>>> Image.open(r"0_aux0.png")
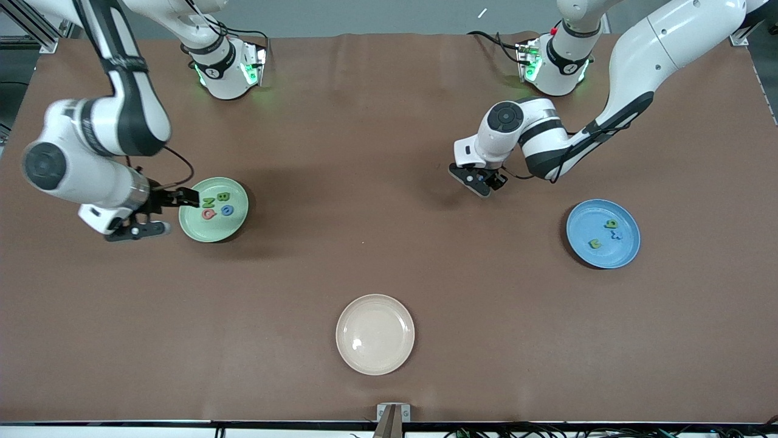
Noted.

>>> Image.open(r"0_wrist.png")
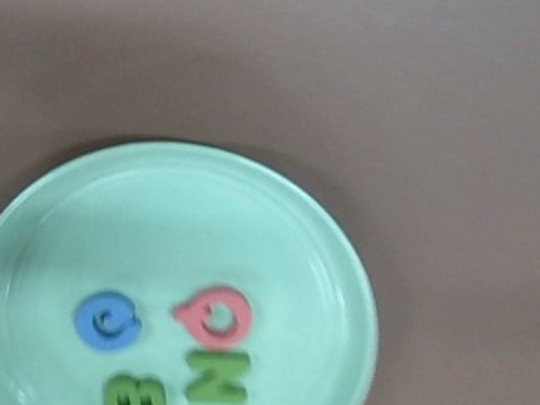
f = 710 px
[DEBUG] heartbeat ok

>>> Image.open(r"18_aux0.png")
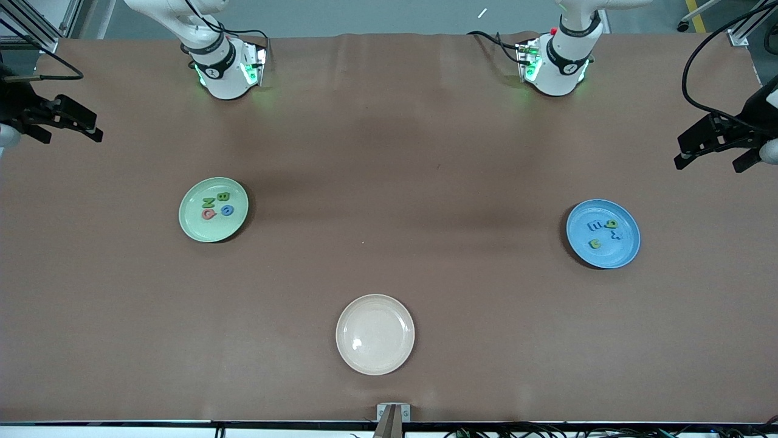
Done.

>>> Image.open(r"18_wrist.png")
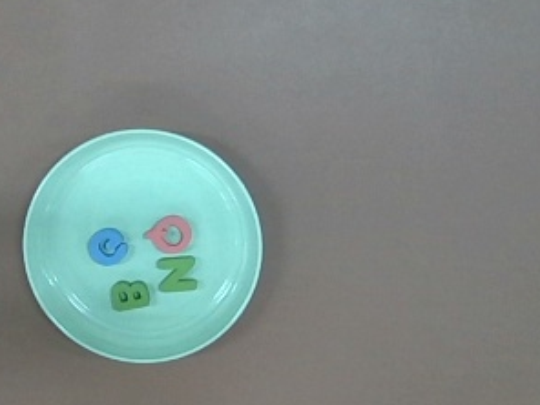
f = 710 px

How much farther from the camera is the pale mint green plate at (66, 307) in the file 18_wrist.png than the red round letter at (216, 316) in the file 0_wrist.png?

25.3 cm

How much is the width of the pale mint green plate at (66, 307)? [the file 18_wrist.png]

~20.0 cm

